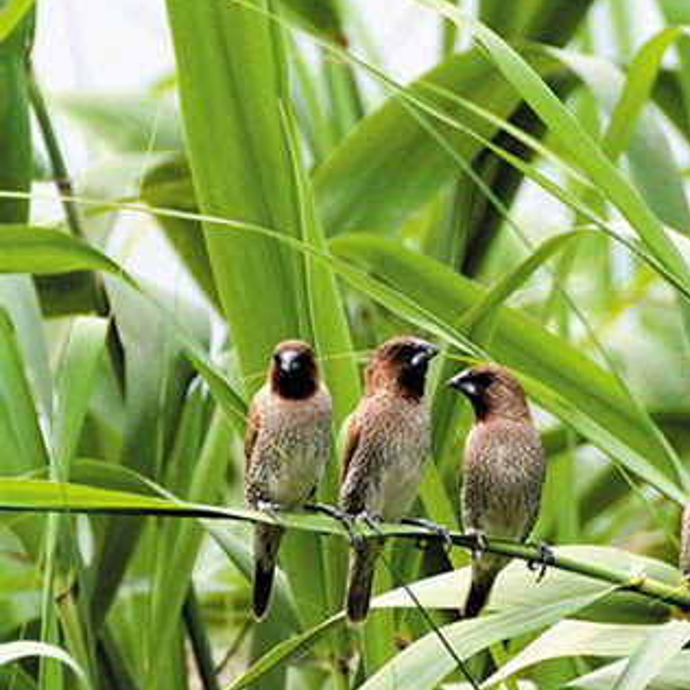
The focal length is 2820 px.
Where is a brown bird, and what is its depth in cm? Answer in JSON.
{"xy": [385, 455], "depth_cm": 101.2}
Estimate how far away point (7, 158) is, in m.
1.391
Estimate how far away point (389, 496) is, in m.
1.021
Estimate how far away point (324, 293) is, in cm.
117.1
